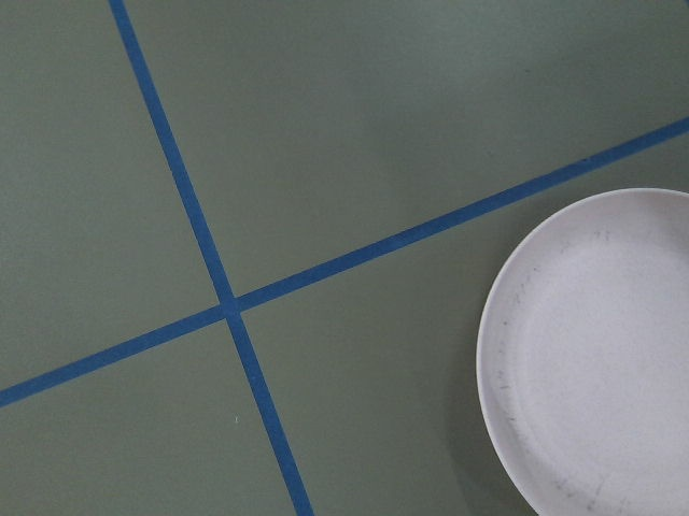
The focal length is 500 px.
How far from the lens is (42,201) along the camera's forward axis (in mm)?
342

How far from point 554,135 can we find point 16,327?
0.388 m

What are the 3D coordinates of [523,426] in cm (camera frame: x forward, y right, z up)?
(31.3, 11.2, -10.4)

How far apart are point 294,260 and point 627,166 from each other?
24.3 centimetres

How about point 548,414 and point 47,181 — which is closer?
point 548,414

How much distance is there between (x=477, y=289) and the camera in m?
0.337

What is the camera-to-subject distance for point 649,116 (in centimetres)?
35.8

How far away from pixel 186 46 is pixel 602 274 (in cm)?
33.1

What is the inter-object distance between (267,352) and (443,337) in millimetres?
116

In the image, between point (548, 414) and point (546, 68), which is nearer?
point (548, 414)

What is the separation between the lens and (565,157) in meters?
0.352

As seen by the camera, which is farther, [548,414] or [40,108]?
[40,108]

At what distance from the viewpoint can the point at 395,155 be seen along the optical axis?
1.149ft

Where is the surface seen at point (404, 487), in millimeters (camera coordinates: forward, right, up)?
(315, 37, -143)

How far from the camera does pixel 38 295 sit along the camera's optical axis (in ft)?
1.087

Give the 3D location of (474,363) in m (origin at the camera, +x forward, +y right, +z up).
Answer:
(0.329, 0.085, -0.068)

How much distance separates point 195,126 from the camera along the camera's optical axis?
1.155ft

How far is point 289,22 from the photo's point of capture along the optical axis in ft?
1.202

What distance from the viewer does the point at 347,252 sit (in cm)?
33.9

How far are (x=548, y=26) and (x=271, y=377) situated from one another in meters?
0.321

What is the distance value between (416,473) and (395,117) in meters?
0.240
